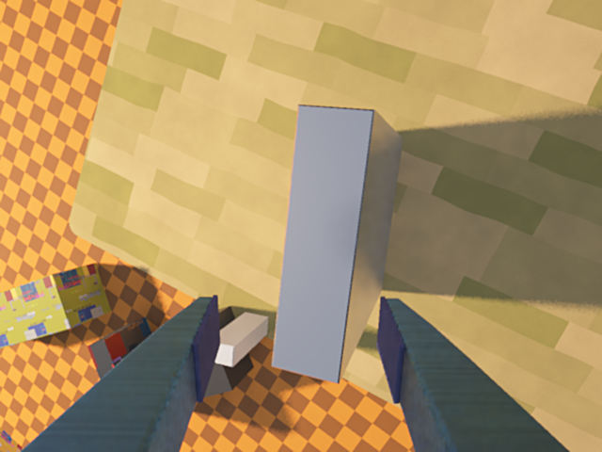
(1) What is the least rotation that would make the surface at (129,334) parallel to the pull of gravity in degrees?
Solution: 12
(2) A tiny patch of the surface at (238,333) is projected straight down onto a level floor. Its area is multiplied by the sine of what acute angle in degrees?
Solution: 0
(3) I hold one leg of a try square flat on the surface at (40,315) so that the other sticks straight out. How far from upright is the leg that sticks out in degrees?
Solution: 0
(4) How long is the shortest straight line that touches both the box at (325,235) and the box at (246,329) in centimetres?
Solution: 8
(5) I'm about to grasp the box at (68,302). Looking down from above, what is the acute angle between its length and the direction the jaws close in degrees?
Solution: 20
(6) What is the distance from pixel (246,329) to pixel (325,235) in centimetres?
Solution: 20
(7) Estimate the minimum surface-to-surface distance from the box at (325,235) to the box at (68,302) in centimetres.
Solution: 26
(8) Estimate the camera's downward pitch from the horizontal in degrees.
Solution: 71
